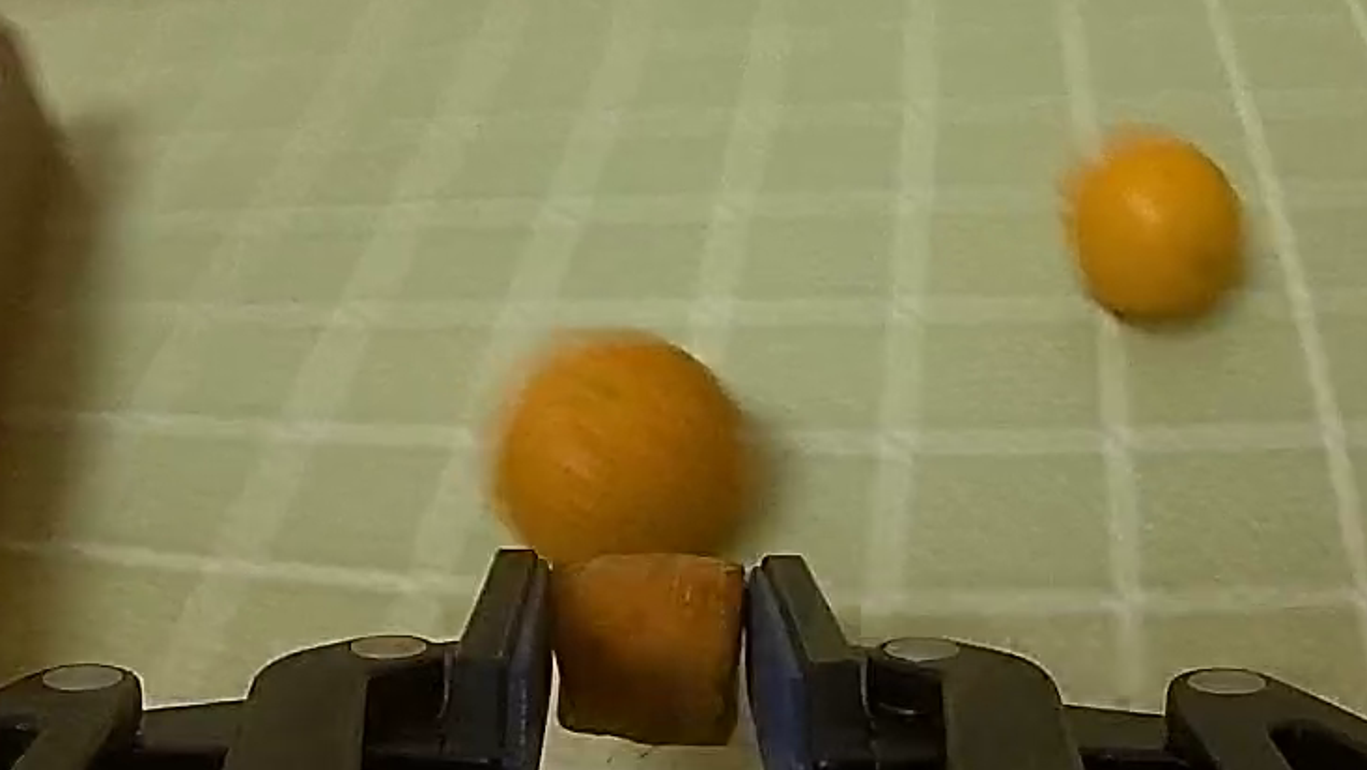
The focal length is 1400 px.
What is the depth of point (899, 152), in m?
0.300
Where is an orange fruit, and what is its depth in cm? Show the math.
Location: (1155, 221)
Endpoints: (1155, 133), (1155, 318)
Span in pixels = 318 − 133 = 185 px
Real span ≈ 3.3 cm
Depth = focal length × real span ÷ span in pixels = 1400 × 3.3 ÷ 185 = 25.0 cm
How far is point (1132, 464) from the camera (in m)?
0.219
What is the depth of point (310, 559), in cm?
23.2
